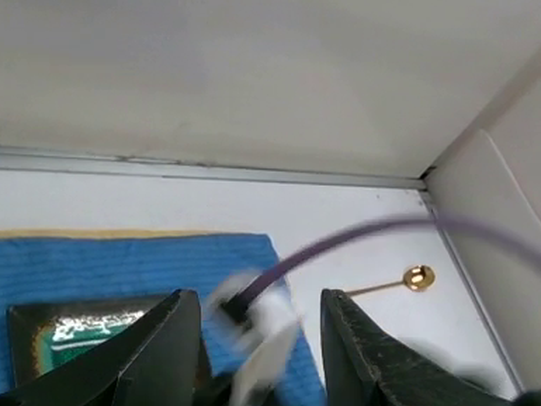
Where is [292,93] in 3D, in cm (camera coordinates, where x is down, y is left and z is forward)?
(-15.3, -3.2, 78.4)

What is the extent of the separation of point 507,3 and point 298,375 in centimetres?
58.3

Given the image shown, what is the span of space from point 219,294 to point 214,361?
376mm

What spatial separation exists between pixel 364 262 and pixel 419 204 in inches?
9.08

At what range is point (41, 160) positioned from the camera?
2.303 ft

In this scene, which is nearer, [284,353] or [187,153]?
[284,353]

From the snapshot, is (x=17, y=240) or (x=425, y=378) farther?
(x=17, y=240)

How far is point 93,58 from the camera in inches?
24.79

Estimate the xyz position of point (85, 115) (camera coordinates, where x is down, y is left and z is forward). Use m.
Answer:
(-0.108, 0.231, 0.695)

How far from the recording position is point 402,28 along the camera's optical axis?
74.7cm

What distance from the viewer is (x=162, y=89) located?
0.70 meters

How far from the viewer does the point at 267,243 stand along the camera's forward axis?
77.9 cm

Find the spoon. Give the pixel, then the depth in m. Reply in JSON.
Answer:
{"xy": [392, 283], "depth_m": 0.871}

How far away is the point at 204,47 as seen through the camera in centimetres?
66.5

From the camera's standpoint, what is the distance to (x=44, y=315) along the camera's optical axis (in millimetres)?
567

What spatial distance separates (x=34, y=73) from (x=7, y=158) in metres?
0.12

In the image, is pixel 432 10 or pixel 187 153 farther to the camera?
pixel 187 153

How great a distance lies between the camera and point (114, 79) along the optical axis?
0.66 metres
